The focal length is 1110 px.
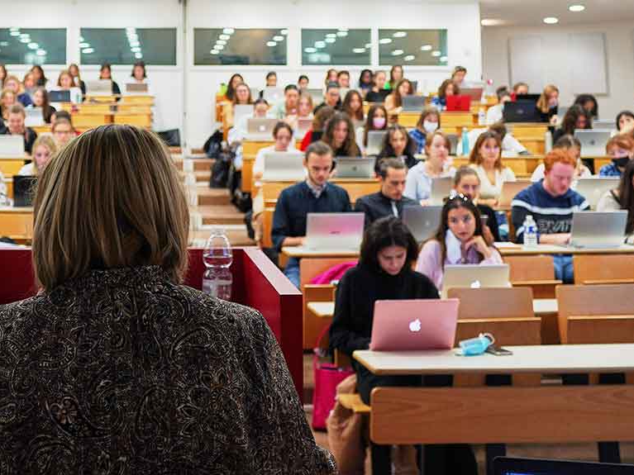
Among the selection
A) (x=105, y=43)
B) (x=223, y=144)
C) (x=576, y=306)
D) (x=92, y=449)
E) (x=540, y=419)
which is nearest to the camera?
(x=92, y=449)

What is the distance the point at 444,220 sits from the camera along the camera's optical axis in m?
5.61

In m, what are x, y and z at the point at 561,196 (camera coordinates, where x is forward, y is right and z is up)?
(7.31, 1.54, 0.26)

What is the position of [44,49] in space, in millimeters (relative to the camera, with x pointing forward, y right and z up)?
(17081, -4265, 2947)

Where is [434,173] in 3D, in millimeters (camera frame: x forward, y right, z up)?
(8557, 873, 487)

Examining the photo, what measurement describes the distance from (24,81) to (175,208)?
14432mm

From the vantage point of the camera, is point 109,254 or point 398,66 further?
point 398,66

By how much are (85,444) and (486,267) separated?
13.6 feet

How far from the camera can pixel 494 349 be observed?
3.92 m

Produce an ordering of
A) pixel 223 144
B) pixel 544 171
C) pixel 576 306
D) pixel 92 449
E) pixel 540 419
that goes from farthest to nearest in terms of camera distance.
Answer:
pixel 223 144 → pixel 544 171 → pixel 576 306 → pixel 540 419 → pixel 92 449

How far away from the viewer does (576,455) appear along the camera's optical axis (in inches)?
185

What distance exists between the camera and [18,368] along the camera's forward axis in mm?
1227

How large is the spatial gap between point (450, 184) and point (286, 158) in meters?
1.42

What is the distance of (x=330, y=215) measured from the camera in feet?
20.8

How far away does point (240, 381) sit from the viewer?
50.7 inches

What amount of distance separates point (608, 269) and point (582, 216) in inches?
22.3

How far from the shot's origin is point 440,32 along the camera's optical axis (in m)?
18.1

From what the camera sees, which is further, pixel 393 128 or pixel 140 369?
pixel 393 128

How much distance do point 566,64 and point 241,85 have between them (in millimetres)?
9051

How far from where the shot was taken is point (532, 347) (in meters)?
4.08

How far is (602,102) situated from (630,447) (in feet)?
56.0

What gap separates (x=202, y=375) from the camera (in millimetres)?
1260

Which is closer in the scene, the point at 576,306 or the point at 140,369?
the point at 140,369
